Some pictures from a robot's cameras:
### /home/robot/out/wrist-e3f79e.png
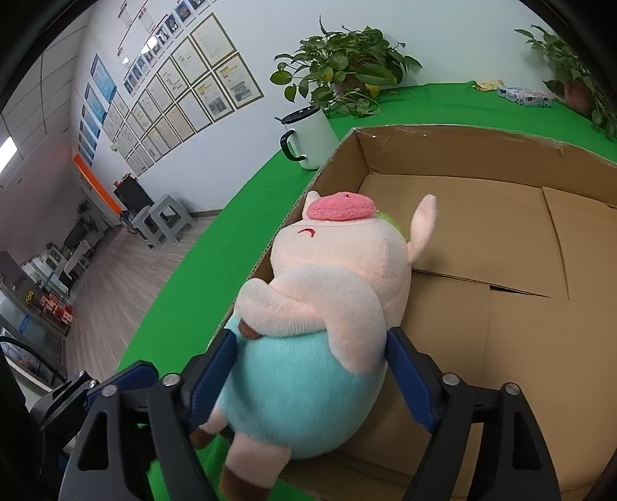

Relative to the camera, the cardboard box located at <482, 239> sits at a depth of 7.2 inches.
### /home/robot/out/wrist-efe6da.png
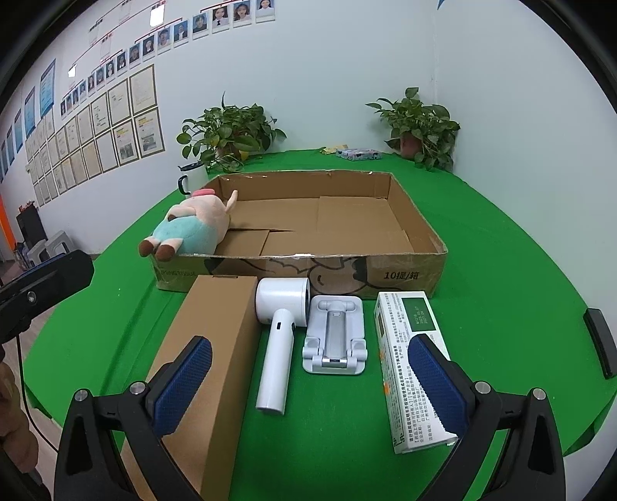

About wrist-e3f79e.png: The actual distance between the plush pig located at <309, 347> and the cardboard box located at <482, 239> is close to 7.8 inches.
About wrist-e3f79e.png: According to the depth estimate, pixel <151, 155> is 76.6 inches from the camera.
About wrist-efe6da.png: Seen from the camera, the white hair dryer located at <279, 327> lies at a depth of 9.2 inches.
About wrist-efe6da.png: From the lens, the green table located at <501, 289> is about 11.9 inches away.
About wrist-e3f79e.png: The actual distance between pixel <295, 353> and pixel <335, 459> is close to 4.1 inches.
